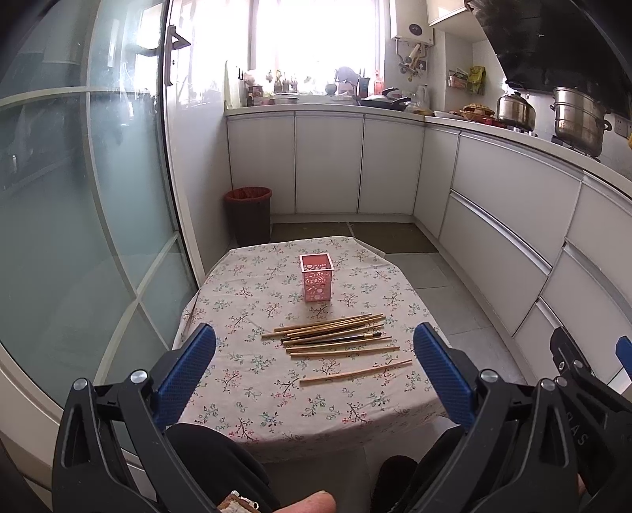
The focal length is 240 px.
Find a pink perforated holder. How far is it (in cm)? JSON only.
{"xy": [316, 275], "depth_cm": 58.9}
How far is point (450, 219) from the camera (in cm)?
114.5
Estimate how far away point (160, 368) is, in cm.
7.3
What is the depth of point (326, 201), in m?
1.53
